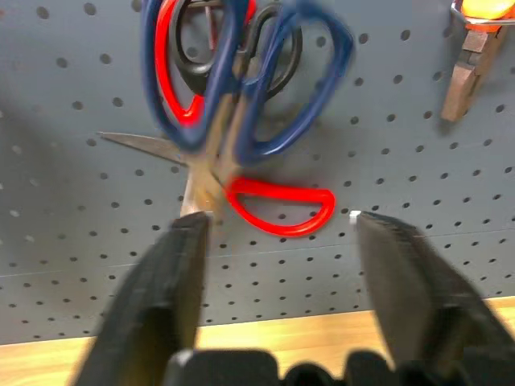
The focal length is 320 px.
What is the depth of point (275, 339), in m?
0.302
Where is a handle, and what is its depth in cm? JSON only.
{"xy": [242, 185], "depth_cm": 21.8}
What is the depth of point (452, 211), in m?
0.254
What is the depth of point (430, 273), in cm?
7.1
